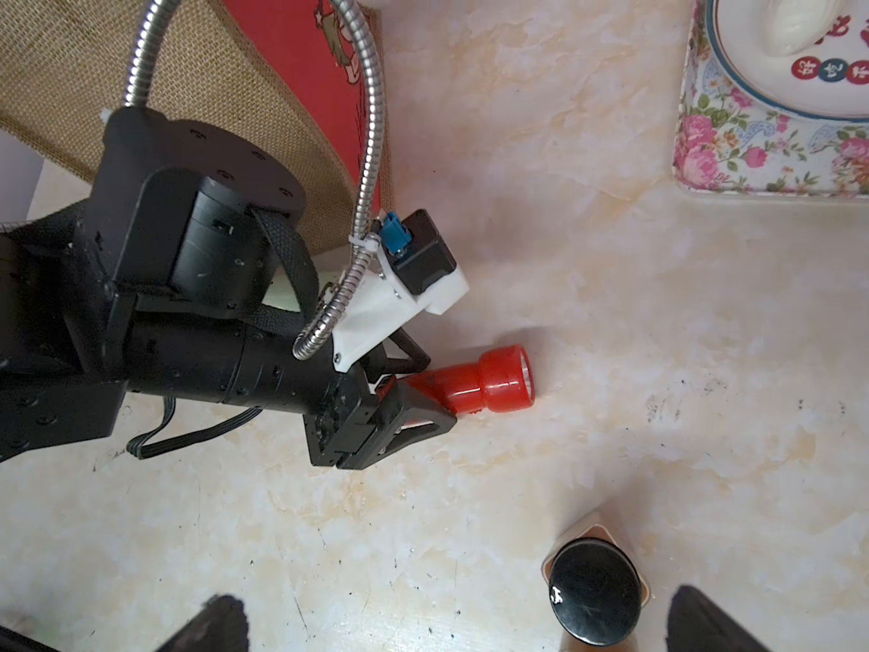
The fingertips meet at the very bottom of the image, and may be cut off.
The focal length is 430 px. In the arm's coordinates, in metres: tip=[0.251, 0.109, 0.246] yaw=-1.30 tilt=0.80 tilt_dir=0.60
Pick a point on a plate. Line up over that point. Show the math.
Plate: at (754, 69)
Going straight down, the gripper lands at: (560, 541)
Error right in the image ~ 0.162 m
Error up in the image ~ 0.316 m
Image right, in the arm's axes = (cos(yaw), sin(yaw)) = (cos(-1.30), sin(-1.30)) = (0.267, -0.964)
Image up, in the arm's axes = (-sin(yaw), cos(yaw)) = (0.964, 0.267)
Move = error right * image right + error up * image up = 0.162 * (0.267, -0.964) + 0.316 * (0.964, 0.267) = (0.348, -0.072) m
New position = tip + move = (0.251, 0.109) + (0.348, -0.072) = (0.599, 0.037) m
Distance to move = sqrt(0.348**2 + (-0.072)**2) = 0.355 m
Already lined up (within 0.02 m)? 0.355 >= 0.02, so no
